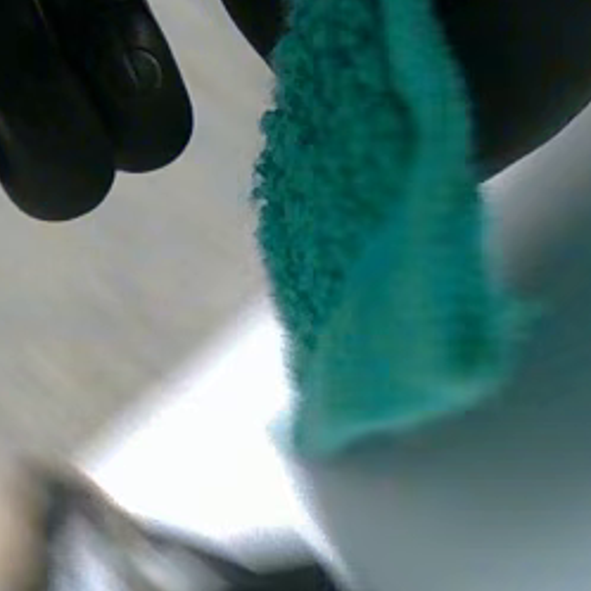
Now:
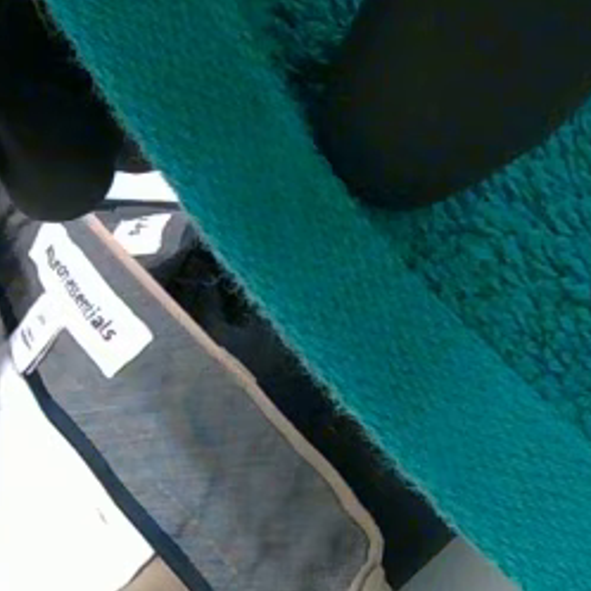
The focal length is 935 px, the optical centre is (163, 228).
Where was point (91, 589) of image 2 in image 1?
out of view
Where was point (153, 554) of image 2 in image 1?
out of view
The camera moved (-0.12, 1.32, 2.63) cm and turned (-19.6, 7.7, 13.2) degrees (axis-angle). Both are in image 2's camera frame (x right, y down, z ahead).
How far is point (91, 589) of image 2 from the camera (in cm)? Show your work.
Match in image 1: out of view, so can't triangulate
Depth by eye ≈ 22.8 cm
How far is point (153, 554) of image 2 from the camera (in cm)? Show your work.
Match in image 1: out of view, so can't triangulate
Depth by eye ≈ 22.6 cm
